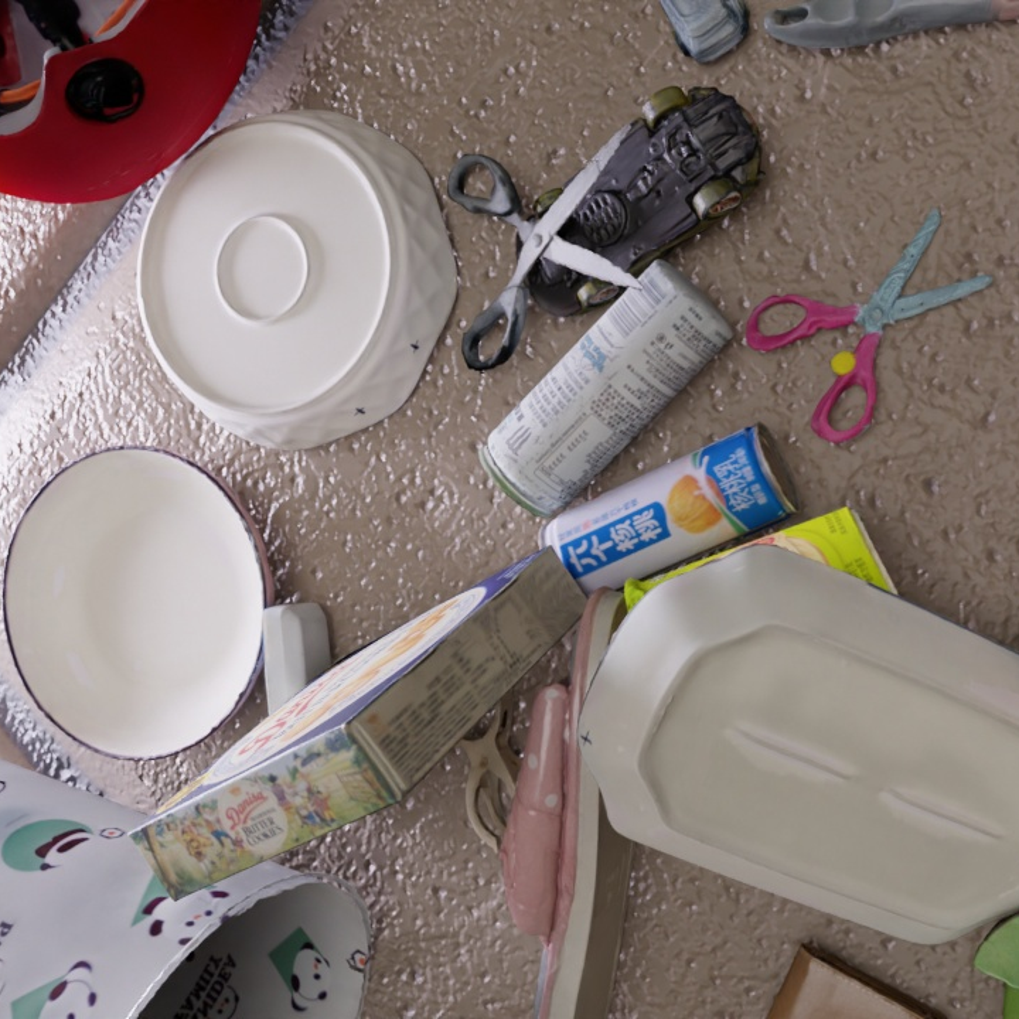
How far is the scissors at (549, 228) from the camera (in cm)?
70.1
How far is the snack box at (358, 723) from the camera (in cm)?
65.2
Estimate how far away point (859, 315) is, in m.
0.68
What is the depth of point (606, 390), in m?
0.67
